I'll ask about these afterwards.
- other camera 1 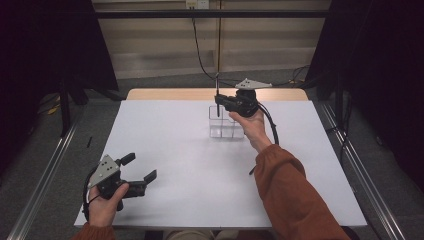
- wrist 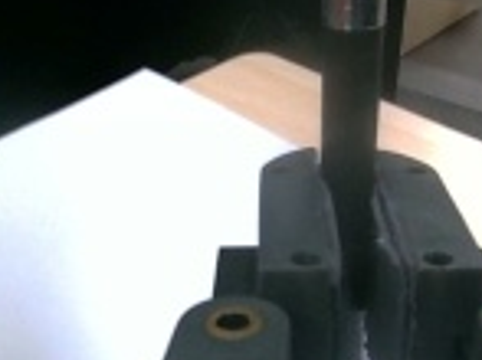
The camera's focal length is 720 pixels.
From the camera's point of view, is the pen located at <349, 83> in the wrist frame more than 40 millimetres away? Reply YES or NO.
YES.
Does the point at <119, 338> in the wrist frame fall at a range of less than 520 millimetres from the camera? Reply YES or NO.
YES.
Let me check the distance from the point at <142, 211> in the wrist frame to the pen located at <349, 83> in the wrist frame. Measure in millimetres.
In the real scene, the point at <142, 211> in the wrist frame and the pen located at <349, 83> in the wrist frame are separated by 328 millimetres, point to point.
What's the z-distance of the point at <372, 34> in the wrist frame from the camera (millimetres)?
The camera sees the point at <372, 34> in the wrist frame at a depth of 74 millimetres.
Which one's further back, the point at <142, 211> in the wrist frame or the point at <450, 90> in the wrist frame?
Of the point at <142, 211> in the wrist frame and the point at <450, 90> in the wrist frame, the camera is farther from the point at <450, 90> in the wrist frame.
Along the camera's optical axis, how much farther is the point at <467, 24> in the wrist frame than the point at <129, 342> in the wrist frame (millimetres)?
Along the optical axis, the point at <467, 24> in the wrist frame is offset behind the point at <129, 342> in the wrist frame by 1668 millimetres.
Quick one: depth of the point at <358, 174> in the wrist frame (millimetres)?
From where the picture was taken, the point at <358, 174> in the wrist frame is about 81 millimetres away.
